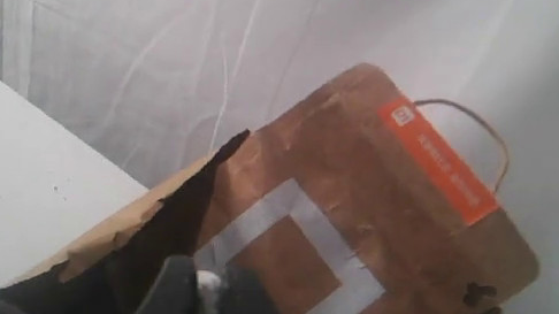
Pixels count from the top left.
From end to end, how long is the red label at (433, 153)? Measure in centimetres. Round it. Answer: 6 cm
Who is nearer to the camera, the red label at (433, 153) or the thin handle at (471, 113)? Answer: The red label
